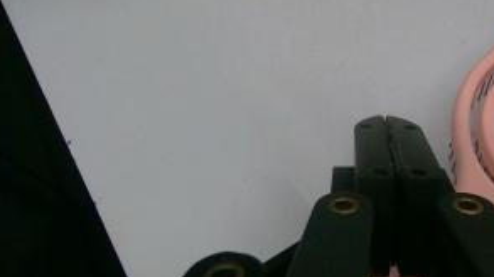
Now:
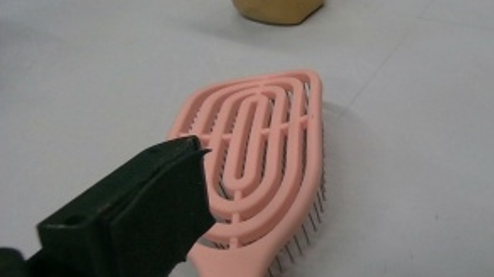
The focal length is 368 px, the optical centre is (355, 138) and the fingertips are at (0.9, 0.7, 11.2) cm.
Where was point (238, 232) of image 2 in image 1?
out of view
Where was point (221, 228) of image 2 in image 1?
out of view
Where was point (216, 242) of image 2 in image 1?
[489, 169]
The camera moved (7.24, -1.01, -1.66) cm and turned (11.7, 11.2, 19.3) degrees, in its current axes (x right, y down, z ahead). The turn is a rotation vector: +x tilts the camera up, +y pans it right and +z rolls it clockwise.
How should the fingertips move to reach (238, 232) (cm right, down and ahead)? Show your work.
Match in image 1: out of view, so can't triangulate
Depth by eye ~ 13.7 cm
Right of the camera = (x - centre x) * depth / focal length = (238 - 355) * 13.7 / 368 = -4.4 cm
Down from the camera = (y - centre y) * depth / focal length = (232 - 138) * 13.7 / 368 = 3.5 cm
From the fingertips = (right, down, depth) - fingertips = (-4.4, 3.5, 13.7) - (0.9, 0.7, 11.2) = (-5.3, 2.8, 2.5) cm
Is that point where the fingertips would close? no
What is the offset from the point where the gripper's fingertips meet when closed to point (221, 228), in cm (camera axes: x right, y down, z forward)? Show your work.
Match in image 1: out of view, so can't triangulate
Depth by eye ~ 13.9 cm
Right of the camera = (x - centre x) * depth / focal length = (221 - 355) * 13.9 / 368 = -5.1 cm
Down from the camera = (y - centre y) * depth / focal length = (228 - 138) * 13.9 / 368 = 3.4 cm
From the fingertips = (right, down, depth) - fingertips = (-5.1, 3.4, 13.9) - (0.9, 0.7, 11.2) = (-6.0, 2.7, 2.7) cm
Is that point where the fingertips would close? no
